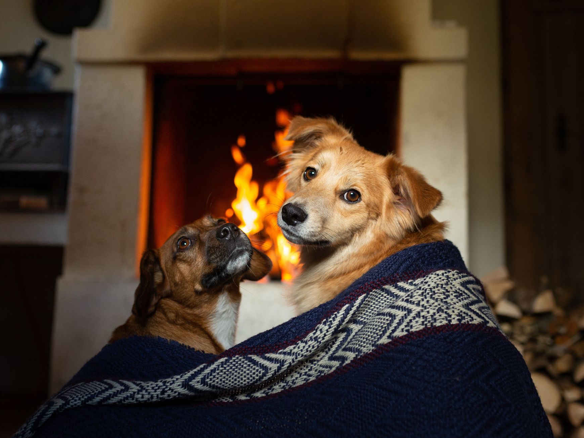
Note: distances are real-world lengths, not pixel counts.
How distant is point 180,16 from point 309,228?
174 cm

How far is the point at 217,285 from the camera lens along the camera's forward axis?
4.96 feet

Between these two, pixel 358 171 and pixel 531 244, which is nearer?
pixel 358 171

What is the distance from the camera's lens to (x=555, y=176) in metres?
3.45

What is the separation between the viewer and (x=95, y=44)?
8.58 ft

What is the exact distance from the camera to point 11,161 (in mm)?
2883

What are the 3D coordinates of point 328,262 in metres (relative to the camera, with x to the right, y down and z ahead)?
(0.12, 0.14, 1.52)

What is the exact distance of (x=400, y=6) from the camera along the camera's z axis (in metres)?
2.55

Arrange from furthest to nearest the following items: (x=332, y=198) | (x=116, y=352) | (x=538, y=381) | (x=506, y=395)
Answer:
1. (x=538, y=381)
2. (x=332, y=198)
3. (x=116, y=352)
4. (x=506, y=395)

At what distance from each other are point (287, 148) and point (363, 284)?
1.11 metres

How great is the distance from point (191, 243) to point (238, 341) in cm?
105

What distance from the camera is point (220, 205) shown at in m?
2.87

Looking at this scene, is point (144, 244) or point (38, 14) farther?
point (38, 14)

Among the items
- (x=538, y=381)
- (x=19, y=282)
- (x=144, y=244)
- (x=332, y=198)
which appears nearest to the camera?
(x=332, y=198)

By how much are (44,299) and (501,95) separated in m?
3.65

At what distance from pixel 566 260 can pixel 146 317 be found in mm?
3153

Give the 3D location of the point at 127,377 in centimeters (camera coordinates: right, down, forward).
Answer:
(-35, 34, 100)

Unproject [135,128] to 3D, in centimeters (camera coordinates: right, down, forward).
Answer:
(-85, -49, 259)

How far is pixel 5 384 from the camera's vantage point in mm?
3498

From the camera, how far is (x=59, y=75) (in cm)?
365

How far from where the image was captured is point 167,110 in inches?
109

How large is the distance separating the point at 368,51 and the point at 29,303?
288 cm
